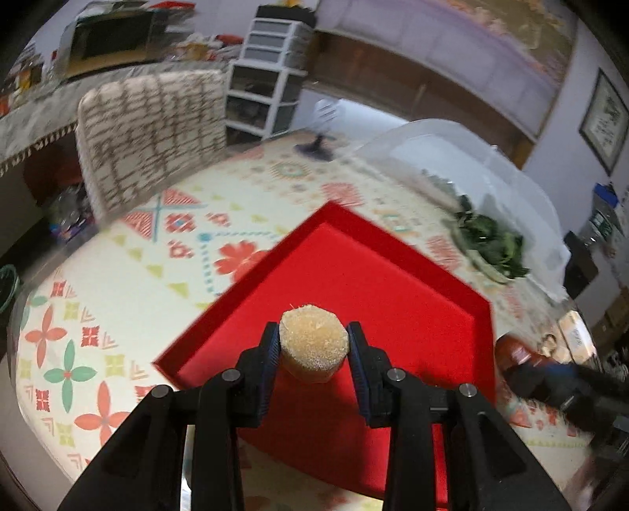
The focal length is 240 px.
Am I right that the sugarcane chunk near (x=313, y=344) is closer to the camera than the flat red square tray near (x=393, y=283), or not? yes
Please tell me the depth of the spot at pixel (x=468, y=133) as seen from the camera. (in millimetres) Somewhere near 431 millimetres.
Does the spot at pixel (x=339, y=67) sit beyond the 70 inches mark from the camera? no
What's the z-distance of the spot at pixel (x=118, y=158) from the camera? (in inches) 11.7 inches or so.
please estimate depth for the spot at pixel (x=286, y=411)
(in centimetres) The spot at pixel (x=286, y=411) sits about 13.2 centimetres away.
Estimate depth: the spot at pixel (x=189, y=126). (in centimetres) Roughly 42.9 centimetres from the viewpoint.
